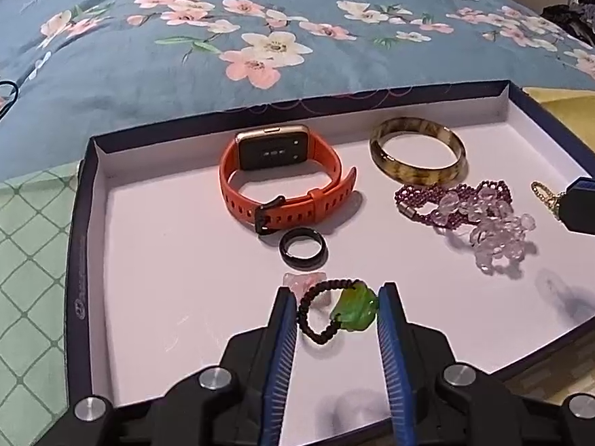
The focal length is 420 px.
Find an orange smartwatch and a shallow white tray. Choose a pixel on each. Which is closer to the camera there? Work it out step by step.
Orange smartwatch: pixel (271, 147), depth ≈ 23.5 cm
Shallow white tray: pixel (173, 275), depth ≈ 18.6 cm
Compare the depths: 18.6 < 23.5
Answer: shallow white tray
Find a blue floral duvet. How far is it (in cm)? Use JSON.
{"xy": [290, 30], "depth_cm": 57.4}
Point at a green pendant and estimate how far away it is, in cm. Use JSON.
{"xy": [358, 306], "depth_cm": 12.2}
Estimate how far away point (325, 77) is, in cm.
48.1
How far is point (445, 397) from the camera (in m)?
0.07
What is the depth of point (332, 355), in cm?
16.3
